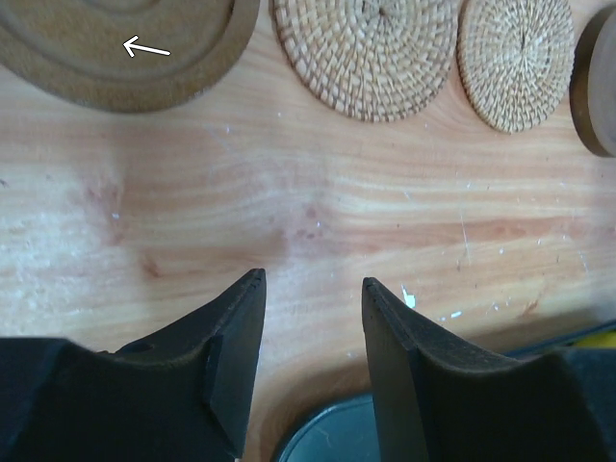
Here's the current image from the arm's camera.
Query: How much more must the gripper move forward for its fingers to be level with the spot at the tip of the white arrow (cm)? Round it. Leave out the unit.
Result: 6
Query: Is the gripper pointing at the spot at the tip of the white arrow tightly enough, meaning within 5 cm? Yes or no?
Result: No.
